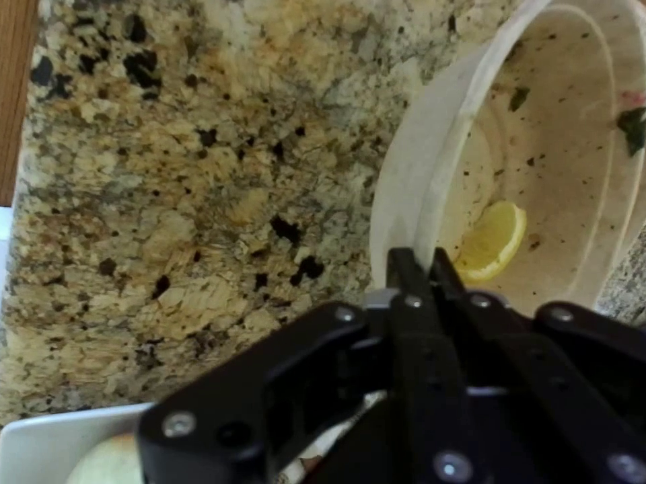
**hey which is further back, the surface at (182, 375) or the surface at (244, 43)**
the surface at (182, 375)

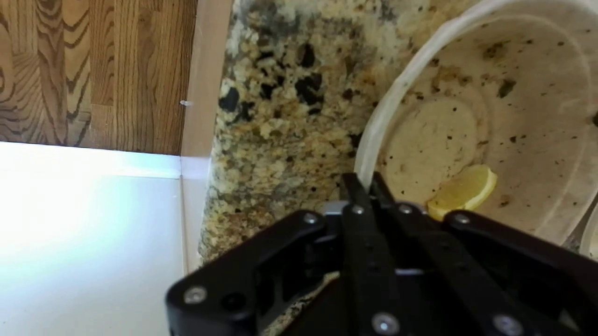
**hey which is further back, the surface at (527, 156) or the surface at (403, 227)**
the surface at (527, 156)

